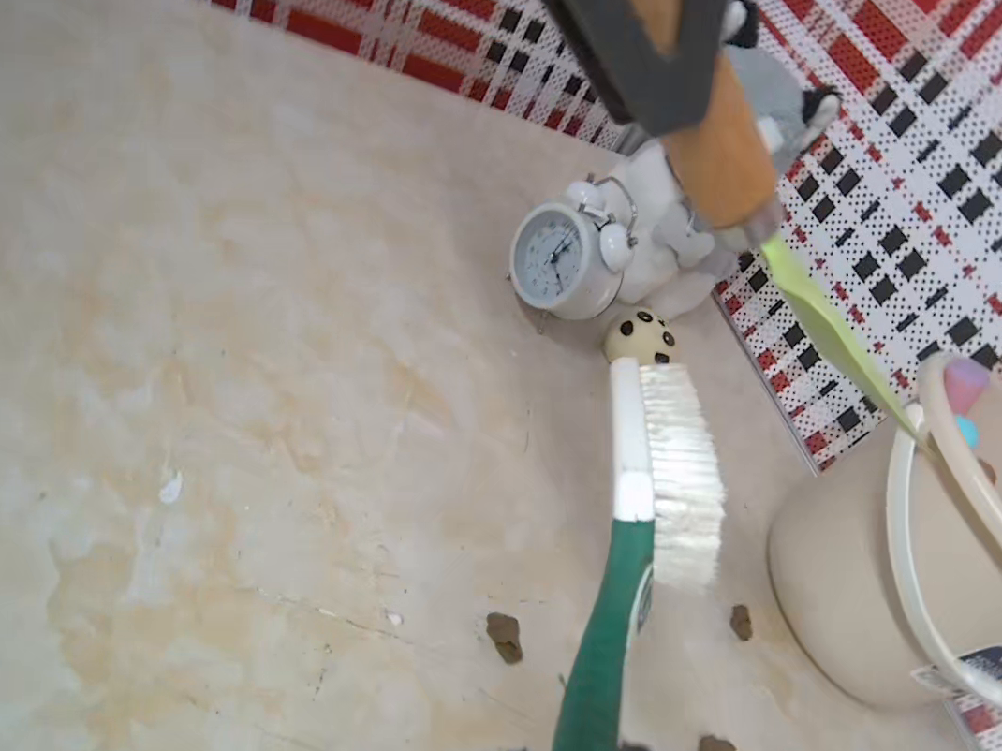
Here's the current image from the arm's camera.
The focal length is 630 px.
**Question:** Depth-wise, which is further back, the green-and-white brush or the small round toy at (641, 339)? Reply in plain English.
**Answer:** Farther: the small round toy

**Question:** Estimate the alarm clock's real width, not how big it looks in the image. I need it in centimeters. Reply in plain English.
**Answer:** Just about 9.2 centimeters.

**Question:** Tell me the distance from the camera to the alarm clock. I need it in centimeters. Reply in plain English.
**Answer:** I'd estimate 47.2 centimeters.

